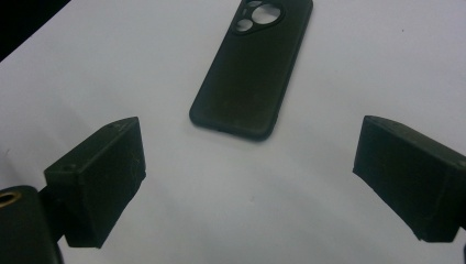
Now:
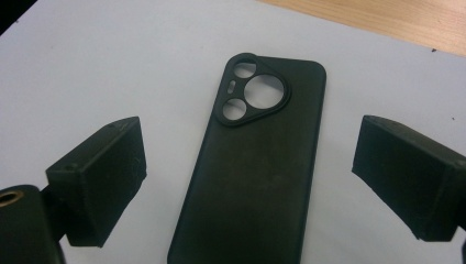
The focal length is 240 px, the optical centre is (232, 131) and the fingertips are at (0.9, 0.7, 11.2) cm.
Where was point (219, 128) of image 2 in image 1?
[232, 36]
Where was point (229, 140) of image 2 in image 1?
[238, 43]
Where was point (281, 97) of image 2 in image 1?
[278, 18]
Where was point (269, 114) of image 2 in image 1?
[268, 27]
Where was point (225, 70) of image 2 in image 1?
[241, 3]
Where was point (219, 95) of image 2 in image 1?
[235, 17]
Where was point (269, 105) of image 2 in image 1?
[269, 21]
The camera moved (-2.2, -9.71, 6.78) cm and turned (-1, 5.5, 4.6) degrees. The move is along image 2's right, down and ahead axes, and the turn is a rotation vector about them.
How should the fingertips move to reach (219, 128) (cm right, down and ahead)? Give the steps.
In image 1: (232, 36)
Lens distortion: small
With the camera's turn undone = (232, 36) rotated by (1, -5.5, -4.6) degrees = (201, 32)
Shift in y = 32 − 128 = -96 px
Pixels from centre = 32 − 131 = -99 px
Depth = (focal length × move down − pixels from centre × move ahead) / shift = (240 × (-9.71) − (-99) × 6.78) / (-96) = (-2330.4 − (-671.22)) / (-96) = -1659.18 / (-96) = 17.3 cm
Right of the camera = (x − centre x) × depth / focal length = (219 − 232) × 17.3 / 240 = -0.9 cm
Down from the camera = (y − centre y) × depth / focal length = (128 − 131) × 17.3 / 240 = -0.2 cm
From the fingertips = (right, down, depth) − fingertips = (-0.9, -0.2, 17.3) − (0.9, 0.7, 11.2) = (-1.8, -0.9, 6.1) cm
If I closed now, would that point be between the fingertips? no
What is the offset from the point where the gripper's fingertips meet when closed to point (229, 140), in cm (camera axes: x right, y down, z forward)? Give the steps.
In image 1: (238, 43)
Lens distortion: small
With the camera's turn undone = (238, 43) rotated by (1, -5.5, -4.6) degrees = (208, 39)
Shift in y = 39 − 140 = -101 px
Pixels from centre = 39 − 131 = -92 px
Depth = (focal length × move down − pixels from centre × move ahead) / shift = (240 × (-9.71) − (-92) × 6.78) / (-101) = (-2330.4 − (-623.76)) / (-101) = -1706.64 / (-101) = 16.9 cm
Right of the camera = (x − centre x) × depth / focal length = (229 − 232) × 16.9 / 240 = -0.2 cm
Down from the camera = (y − centre y) × depth / focal length = (140 − 131) × 16.9 / 240 = 0.6 cm
From the fingertips = (right, down, depth) − fingertips = (-0.2, 0.6, 16.9) − (0.9, 0.7, 11.2) = (-1.1, -0.1, 5.7) cm
If I closed now, would that point be between the fingertips? no
